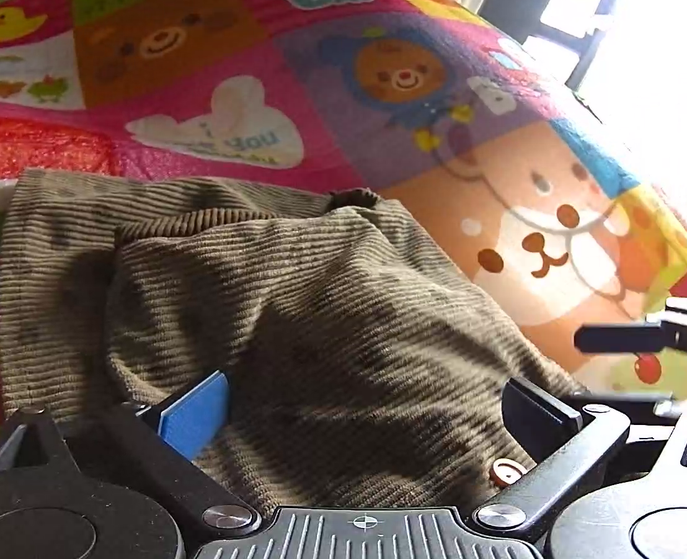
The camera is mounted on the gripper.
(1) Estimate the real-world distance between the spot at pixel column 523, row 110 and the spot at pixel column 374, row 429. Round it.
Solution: roughly 36cm
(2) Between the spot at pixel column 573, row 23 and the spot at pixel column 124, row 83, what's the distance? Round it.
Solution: roughly 290cm
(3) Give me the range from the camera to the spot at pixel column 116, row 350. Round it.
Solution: roughly 14cm
